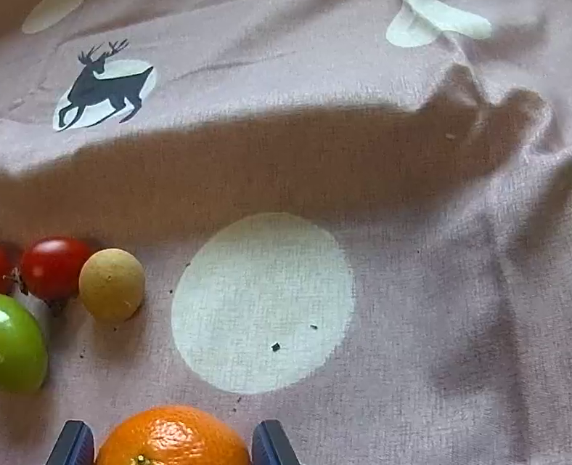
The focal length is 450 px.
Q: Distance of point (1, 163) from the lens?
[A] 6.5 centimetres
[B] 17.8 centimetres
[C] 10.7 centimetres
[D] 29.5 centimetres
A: [B] 17.8 centimetres
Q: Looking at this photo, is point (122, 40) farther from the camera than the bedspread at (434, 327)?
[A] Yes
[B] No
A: [A] Yes
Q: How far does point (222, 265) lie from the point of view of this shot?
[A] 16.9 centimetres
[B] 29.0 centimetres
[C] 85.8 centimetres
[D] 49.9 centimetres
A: [A] 16.9 centimetres
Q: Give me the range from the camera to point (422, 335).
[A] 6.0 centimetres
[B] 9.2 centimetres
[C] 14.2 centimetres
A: [C] 14.2 centimetres
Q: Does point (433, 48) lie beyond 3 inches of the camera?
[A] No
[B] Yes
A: [B] Yes
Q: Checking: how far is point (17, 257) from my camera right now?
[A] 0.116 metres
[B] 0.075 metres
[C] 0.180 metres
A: [C] 0.180 metres
